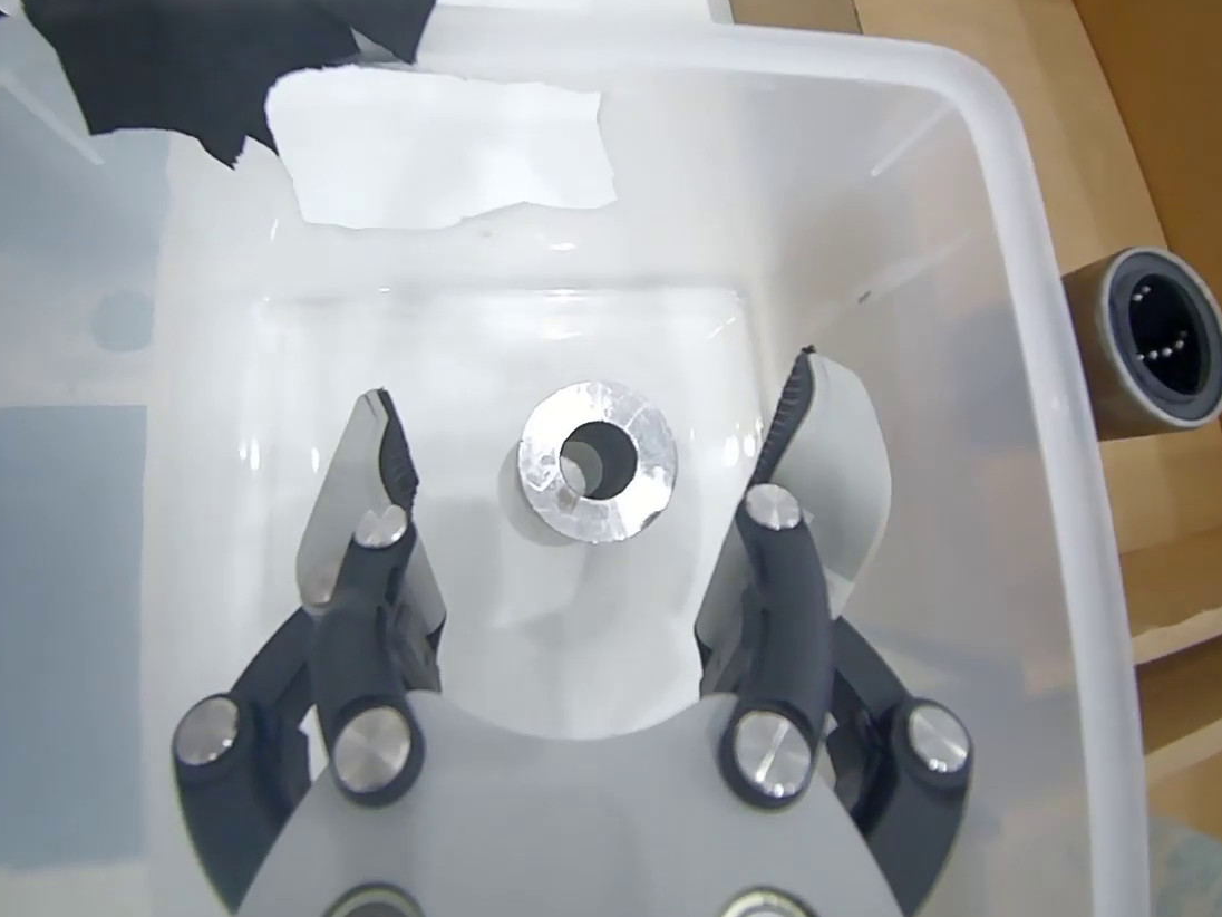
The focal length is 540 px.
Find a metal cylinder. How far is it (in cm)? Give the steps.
Location: (597, 456)
Opposite edges: (596, 382), (596, 543)
Size in the image = 543 − 382 = 161 px
Actual size ≈ 3.9 cm
Distance from the camera = focal length × actual size ÷ size in the image = 540 × 3.9 ÷ 161 = 13.1 cm
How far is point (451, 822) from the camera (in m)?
0.051
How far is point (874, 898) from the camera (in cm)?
4.6
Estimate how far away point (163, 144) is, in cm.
10.6
